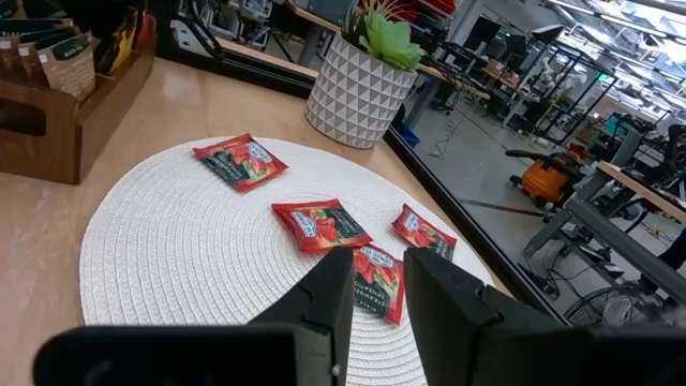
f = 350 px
What's the range from the camera to point (597, 269)? No need to be exact. around 2.4 meters
I'd like the distance from the camera to point (549, 79). No need to be exact. around 4.7 meters
Is point (106, 94) nearer the camera than point (506, 87), or is it the reverse? point (106, 94)
Which has more distance from the camera: point (253, 236) or point (421, 153)? point (421, 153)
